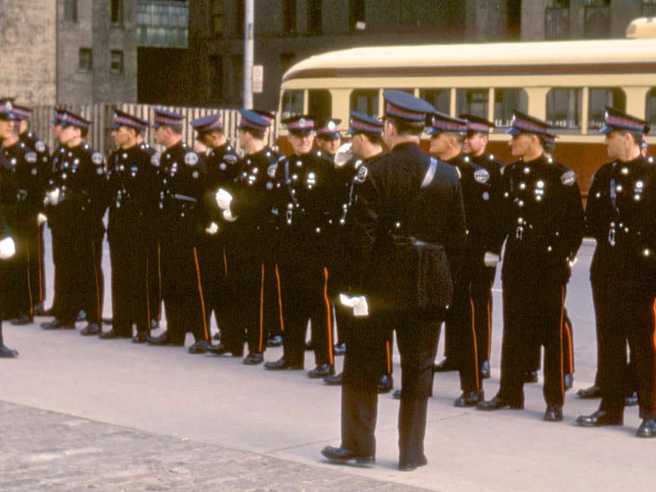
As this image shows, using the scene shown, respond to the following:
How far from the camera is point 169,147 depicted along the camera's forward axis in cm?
1117

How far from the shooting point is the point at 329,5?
62.0 metres

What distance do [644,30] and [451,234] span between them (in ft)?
60.4

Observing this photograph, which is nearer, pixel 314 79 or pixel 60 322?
pixel 60 322

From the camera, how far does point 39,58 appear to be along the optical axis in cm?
6090

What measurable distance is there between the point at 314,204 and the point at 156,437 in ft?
9.22

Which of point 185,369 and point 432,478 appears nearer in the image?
point 432,478

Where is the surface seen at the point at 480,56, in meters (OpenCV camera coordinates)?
(2.79, -3.47, 25.39)

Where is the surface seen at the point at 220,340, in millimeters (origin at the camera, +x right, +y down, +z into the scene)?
(-855, 748, 10956)

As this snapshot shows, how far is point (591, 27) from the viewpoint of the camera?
160 ft

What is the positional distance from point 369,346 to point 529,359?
2081 millimetres

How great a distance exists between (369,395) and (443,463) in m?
0.54

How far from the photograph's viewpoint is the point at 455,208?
23.3 ft

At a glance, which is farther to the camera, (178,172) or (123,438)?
(178,172)

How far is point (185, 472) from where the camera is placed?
6.87m

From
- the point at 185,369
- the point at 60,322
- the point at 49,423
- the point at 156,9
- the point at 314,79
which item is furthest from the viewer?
the point at 156,9

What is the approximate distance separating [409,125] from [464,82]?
18795 millimetres

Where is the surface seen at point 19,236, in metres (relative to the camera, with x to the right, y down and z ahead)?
(-2.83, -0.09, 12.62)

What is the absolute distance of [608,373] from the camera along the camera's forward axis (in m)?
8.18

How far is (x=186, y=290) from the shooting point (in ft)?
36.7

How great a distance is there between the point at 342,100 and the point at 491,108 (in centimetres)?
350

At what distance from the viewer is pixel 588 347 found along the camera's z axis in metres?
11.7

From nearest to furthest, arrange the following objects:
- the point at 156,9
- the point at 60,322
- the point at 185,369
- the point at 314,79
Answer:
the point at 185,369 < the point at 60,322 < the point at 314,79 < the point at 156,9
